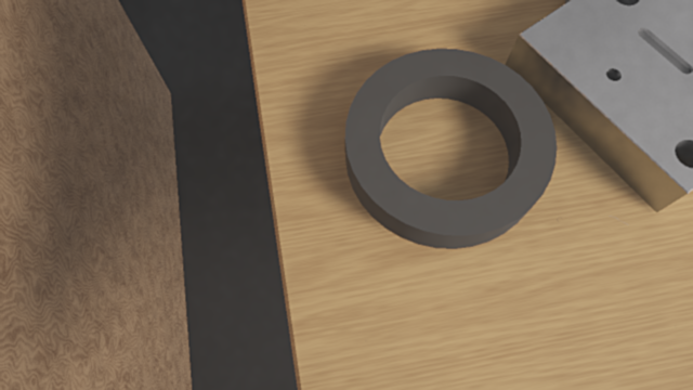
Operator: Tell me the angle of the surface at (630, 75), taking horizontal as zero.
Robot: ~0 degrees
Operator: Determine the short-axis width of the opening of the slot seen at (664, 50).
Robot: ~0.8 centimeters
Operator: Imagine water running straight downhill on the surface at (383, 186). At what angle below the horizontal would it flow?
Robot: ~0 degrees
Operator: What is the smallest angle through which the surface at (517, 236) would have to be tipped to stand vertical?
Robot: ~90 degrees
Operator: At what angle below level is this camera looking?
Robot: ~68 degrees
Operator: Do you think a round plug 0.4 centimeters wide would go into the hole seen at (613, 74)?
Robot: yes
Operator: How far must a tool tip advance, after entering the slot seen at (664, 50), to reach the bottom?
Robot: ~0.3 centimeters
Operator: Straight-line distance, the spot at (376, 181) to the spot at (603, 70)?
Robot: ~14.3 centimeters
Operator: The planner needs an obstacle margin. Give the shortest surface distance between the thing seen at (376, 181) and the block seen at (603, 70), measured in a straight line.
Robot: ~1.5 centimeters
